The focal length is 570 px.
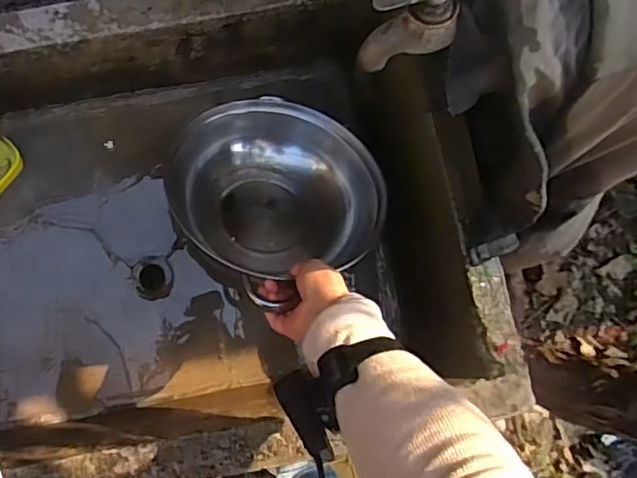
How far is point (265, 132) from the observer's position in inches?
28.18

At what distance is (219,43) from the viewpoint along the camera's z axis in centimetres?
67.5

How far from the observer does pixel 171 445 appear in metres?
0.561

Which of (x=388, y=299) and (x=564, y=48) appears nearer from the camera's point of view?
(x=564, y=48)

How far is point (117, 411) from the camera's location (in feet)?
2.429

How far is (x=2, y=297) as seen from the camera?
2.379 ft

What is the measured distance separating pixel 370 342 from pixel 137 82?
20.04 inches

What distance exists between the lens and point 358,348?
47.5 cm

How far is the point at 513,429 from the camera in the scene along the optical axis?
55.13 inches

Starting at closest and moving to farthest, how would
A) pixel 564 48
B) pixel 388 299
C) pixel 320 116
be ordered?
pixel 564 48 → pixel 320 116 → pixel 388 299

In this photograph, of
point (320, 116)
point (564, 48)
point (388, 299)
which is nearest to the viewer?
point (564, 48)

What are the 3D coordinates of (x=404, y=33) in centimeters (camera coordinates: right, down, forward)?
(5.2, -13.8, 39.3)

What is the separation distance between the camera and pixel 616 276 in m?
1.520

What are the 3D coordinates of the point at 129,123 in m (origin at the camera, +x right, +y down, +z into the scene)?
(-0.281, -0.170, 0.782)

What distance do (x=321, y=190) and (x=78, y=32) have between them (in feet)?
1.192

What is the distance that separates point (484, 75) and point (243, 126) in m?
0.361

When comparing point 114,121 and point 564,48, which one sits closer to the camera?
point 564,48

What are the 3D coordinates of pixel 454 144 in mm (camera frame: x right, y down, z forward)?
(137, -106, 661)

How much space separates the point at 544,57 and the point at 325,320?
257 mm

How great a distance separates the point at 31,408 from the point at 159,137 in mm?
419

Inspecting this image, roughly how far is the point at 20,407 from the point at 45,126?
394 millimetres

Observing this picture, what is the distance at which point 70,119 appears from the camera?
29.79 inches
